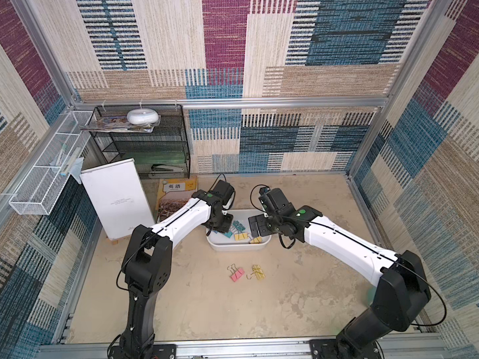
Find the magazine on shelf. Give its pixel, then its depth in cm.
(121, 124), 91.7 cm
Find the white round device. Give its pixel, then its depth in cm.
(143, 117), 88.1 cm
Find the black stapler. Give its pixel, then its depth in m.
(157, 167), 1.124 m
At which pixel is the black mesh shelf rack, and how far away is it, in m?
(161, 153), 1.115 m
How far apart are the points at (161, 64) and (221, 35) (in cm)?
22.2
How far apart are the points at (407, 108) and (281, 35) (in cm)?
52.0
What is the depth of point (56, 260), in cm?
85.9
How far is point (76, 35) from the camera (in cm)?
78.4
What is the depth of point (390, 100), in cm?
94.9
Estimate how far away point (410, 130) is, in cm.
87.9
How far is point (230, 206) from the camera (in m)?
0.825
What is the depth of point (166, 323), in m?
0.815
